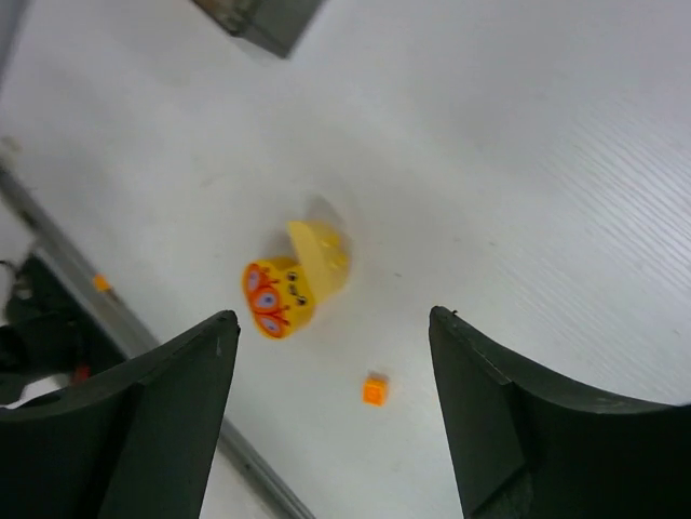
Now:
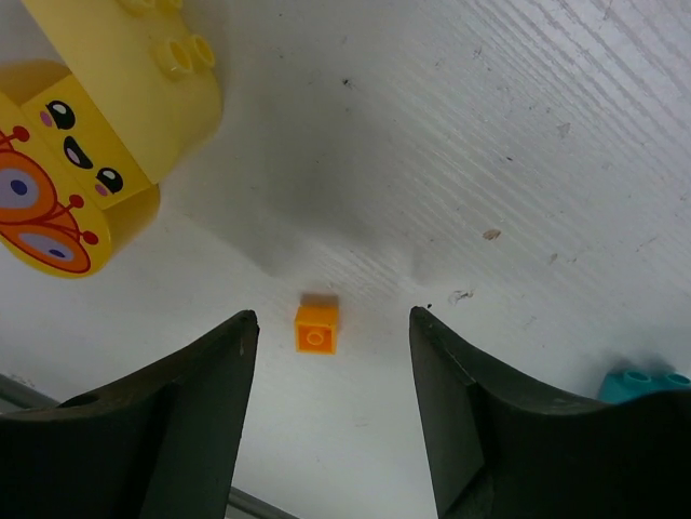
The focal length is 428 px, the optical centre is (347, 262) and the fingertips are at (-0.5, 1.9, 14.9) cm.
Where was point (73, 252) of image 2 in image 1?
[278, 328]
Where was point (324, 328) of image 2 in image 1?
[377, 388]
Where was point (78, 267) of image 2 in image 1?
[278, 335]
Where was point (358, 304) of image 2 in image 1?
[404, 377]
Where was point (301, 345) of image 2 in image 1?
[364, 398]
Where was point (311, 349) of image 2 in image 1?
[369, 401]
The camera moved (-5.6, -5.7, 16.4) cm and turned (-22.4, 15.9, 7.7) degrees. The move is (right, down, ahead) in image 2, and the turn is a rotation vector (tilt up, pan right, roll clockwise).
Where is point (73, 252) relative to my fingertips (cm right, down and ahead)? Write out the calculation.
In image 1: (278, 328)
Lens distortion: small
Corrected for the turn = (278, 328) rotated by (22.4, -15.9, -7.7) degrees = (143, 174)
Parallax in y = 174 - 252 = -78 px
Pixels from centre = 174 - 262 = -88 px
Depth = (focal length · move down - pixels from centre · move ahead) / parallax = (428 · (-5.7) - (-88) · 16.4) / (-78) = (-2439.6 - (-1443.2)) / (-78) = -996.4 / (-78) = 12.8 cm
Right of the camera = (x - centre x) · depth / focal length = (73 - 347) · 12.8 / 428 = -8.2 cm
Down from the camera = (y - centre y) · depth / focal length = (252 - 262) · 12.8 / 428 = -0.3 cm
Offset = (right, down, depth) - fingertips = (-8.2, -0.3, 12.8) - (-0.5, 1.9, 14.9) = (-7.7, -2.2, -2.1) cm
If I closed now, would that point be between the fingertips? no
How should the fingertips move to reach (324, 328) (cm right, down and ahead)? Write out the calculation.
In image 1: (377, 388)
Lens distortion: small
Corrected for the turn = (377, 388) rotated by (22.4, -15.9, -7.7) degrees = (262, 220)
Parallax in y = 220 - 328 = -108 px
Pixels from centre = 220 - 262 = -42 px
Depth = (focal length · move down - pixels from centre · move ahead) / parallax = (428 · (-5.7) - (-42) · 16.4) / (-108) = (-2439.6 - (-688.8)) / (-108) = -1750.8 / (-108) = 16.2 cm
Right of the camera = (x - centre x) · depth / focal length = (324 - 347) · 16.2 / 428 = -0.9 cm
Down from the camera = (y - centre y) · depth / focal length = (328 - 262) · 16.2 / 428 = 2.5 cm
Offset = (right, down, depth) - fingertips = (-0.9, 2.5, 16.2) - (-0.5, 1.9, 14.9) = (-0.4, 0.6, 1.3) cm
If I closed now, would that point be between the fingertips? maybe
